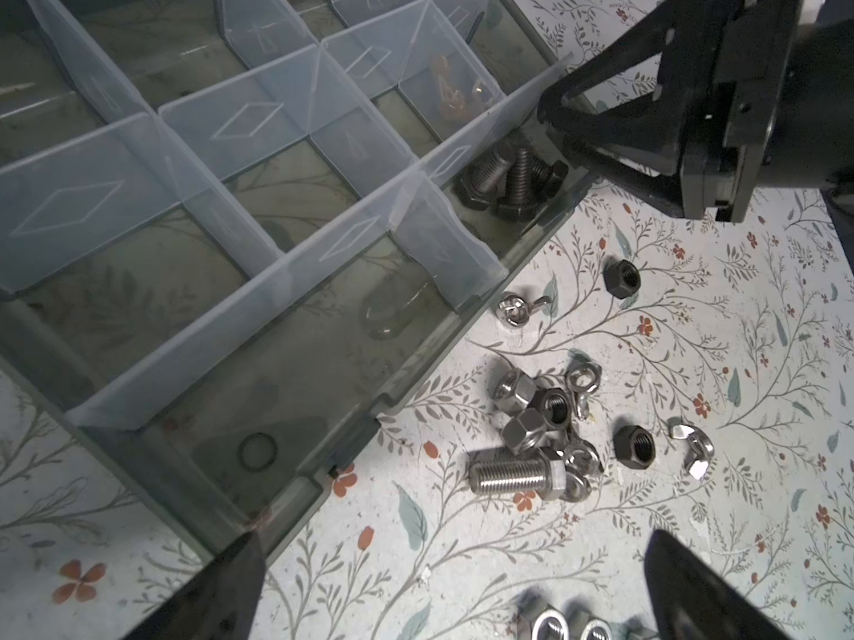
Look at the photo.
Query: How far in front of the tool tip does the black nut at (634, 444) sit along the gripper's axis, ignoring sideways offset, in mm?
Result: 125
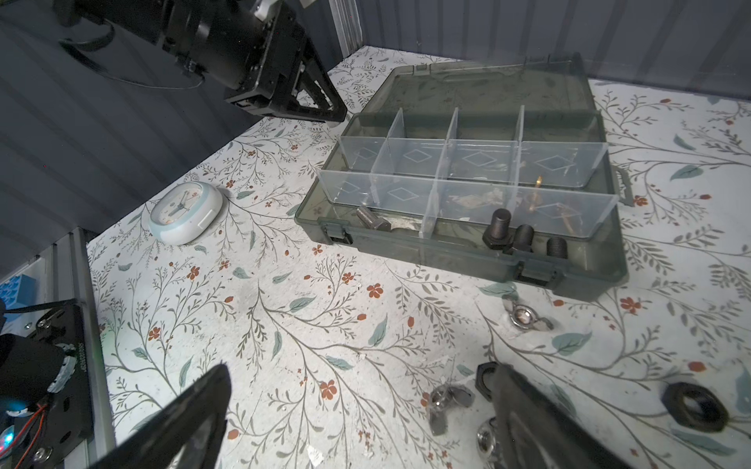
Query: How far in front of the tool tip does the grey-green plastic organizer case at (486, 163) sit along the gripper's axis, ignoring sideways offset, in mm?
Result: 229
